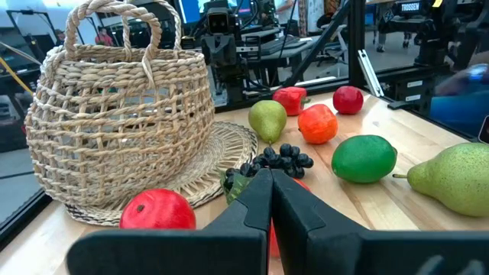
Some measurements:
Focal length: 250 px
Find the true width of the orange fruit at (318, 122). Answer: 6.3 centimeters.
Grasp planning: width of the pear at (267, 114)? Answer: 7.8 centimeters.
Which is closer: the red apple at (347, 96), the basket? Answer: The basket.
How wide does the hand have to open to take the red apple at (347, 96)? Answer: 6.3 centimeters.
In terms of distance to the camera, which is greater: the orange fruit at (318, 122) or the pear at (267, 114)? Answer: The pear.
How much is the distance from the pear at (267, 114) to the basket at (119, 118)? Answer: 27.1 centimeters.
